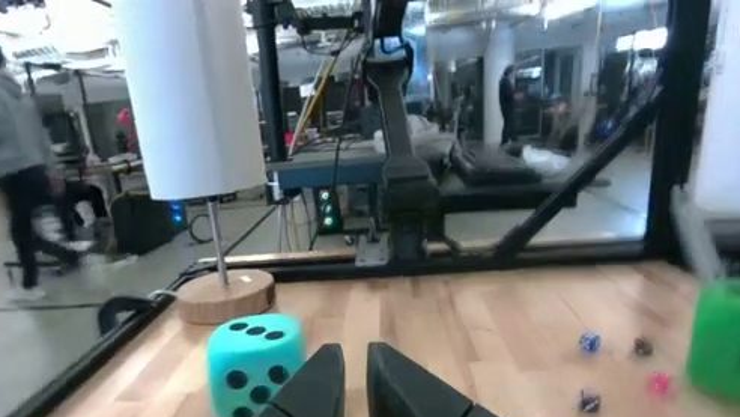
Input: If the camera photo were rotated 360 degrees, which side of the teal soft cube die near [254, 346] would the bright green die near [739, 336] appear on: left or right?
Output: Right
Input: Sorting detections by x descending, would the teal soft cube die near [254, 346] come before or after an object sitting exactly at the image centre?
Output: After
